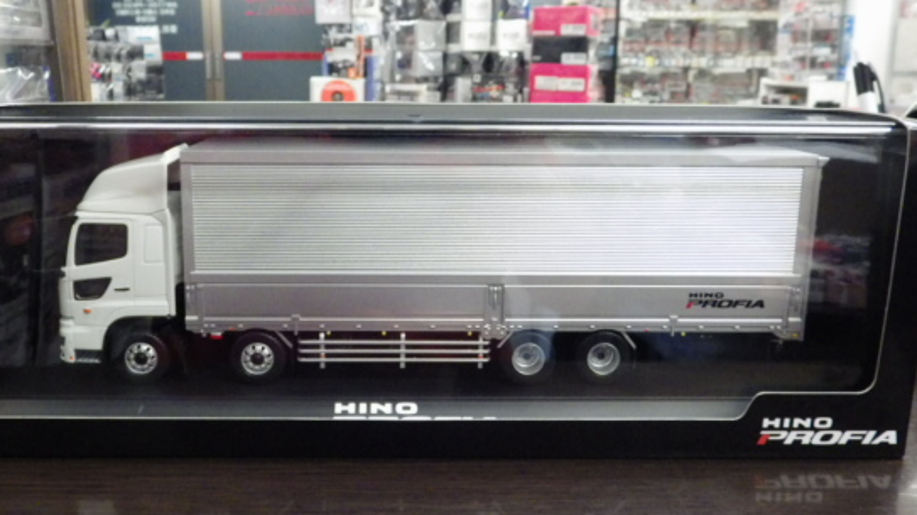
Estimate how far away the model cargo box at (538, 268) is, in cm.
33.9
